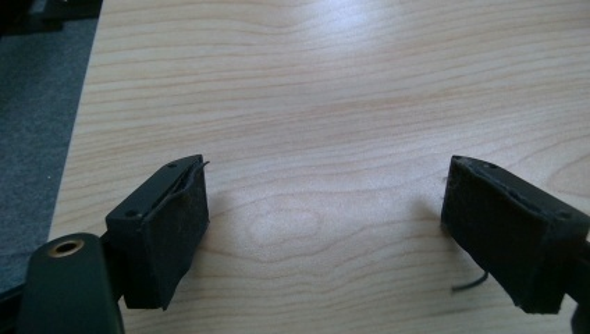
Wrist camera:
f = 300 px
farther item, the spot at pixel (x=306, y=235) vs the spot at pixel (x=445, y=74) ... The spot at pixel (x=445, y=74).
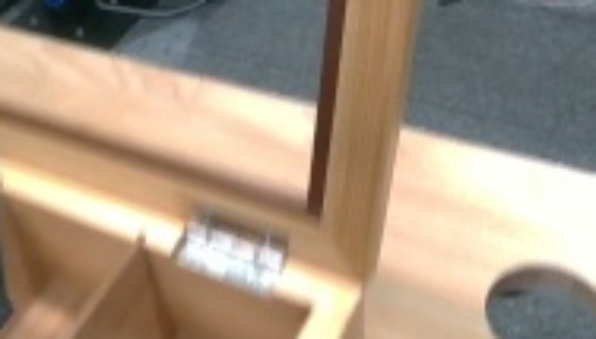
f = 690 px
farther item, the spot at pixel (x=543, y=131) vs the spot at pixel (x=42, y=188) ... The spot at pixel (x=543, y=131).
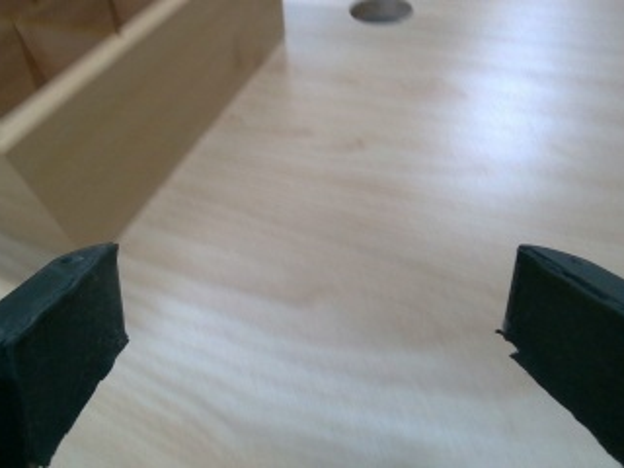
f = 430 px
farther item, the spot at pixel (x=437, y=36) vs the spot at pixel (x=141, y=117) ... The spot at pixel (x=437, y=36).
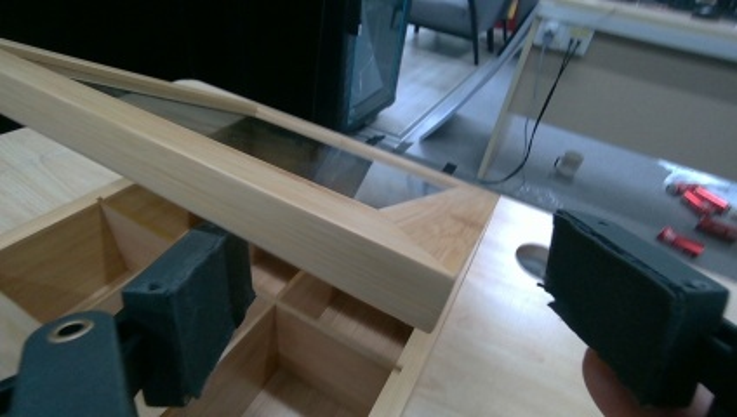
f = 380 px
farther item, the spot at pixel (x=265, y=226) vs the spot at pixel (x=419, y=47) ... The spot at pixel (x=419, y=47).
